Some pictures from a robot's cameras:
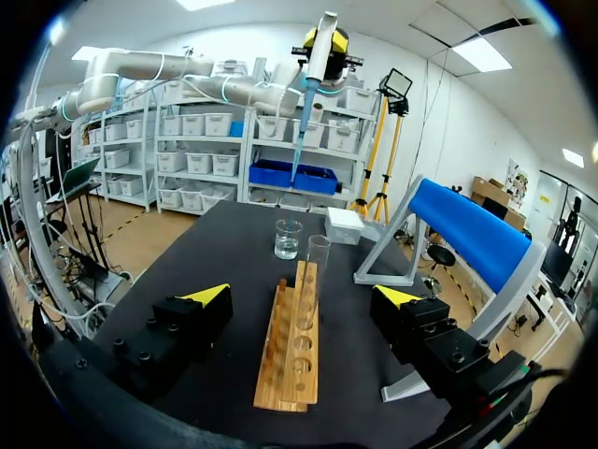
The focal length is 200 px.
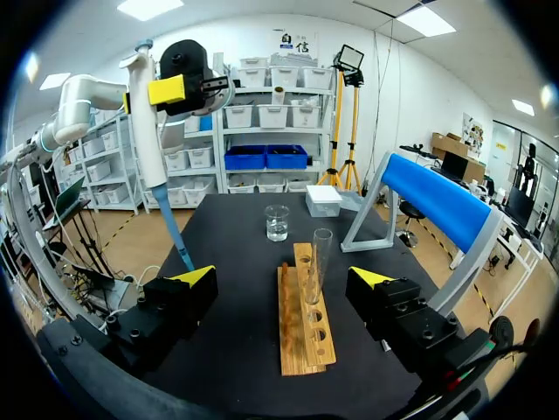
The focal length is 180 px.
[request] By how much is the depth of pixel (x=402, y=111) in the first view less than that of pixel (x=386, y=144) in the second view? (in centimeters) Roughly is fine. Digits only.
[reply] 77
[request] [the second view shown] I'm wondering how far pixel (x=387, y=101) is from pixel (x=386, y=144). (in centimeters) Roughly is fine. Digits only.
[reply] 67
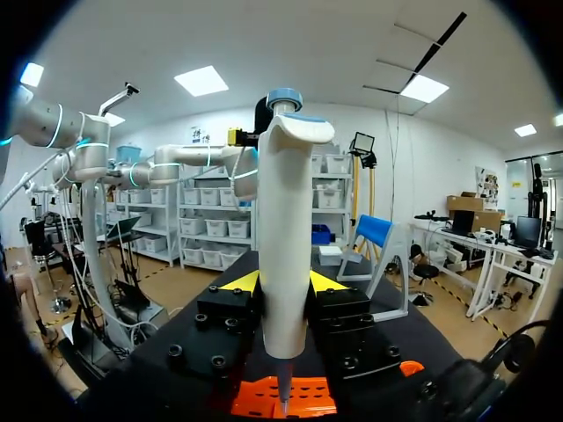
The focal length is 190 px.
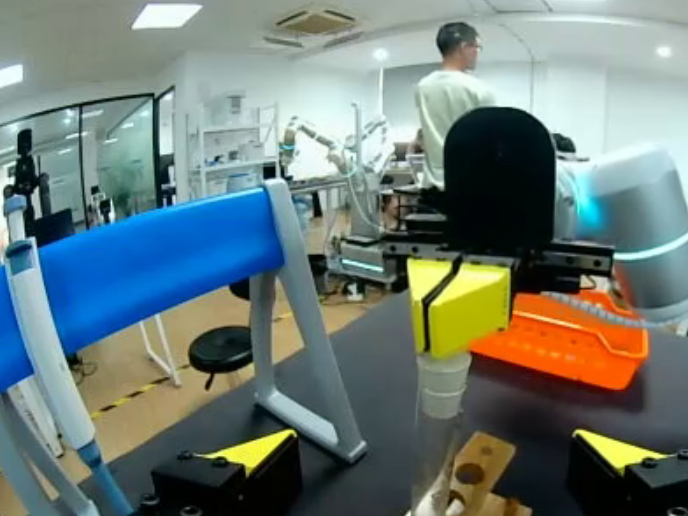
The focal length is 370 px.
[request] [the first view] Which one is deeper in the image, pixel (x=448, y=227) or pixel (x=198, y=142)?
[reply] pixel (x=198, y=142)
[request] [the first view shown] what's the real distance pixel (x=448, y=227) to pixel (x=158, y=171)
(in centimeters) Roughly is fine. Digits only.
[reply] 255
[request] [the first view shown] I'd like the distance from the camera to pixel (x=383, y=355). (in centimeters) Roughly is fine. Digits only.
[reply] 25
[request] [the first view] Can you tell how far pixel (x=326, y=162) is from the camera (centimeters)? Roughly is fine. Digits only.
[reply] 233
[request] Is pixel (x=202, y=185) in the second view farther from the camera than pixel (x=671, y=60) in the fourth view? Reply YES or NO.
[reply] NO
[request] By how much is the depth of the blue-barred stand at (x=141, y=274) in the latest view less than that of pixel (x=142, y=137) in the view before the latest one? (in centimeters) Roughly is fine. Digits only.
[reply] 274
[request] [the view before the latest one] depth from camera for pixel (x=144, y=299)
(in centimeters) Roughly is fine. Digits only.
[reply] 88
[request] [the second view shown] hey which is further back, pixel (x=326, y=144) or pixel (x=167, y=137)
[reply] pixel (x=326, y=144)
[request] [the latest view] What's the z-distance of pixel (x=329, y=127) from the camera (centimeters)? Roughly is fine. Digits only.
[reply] 579
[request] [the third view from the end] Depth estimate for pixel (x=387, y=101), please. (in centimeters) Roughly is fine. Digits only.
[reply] 206
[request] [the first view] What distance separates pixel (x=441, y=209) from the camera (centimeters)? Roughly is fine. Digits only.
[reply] 26
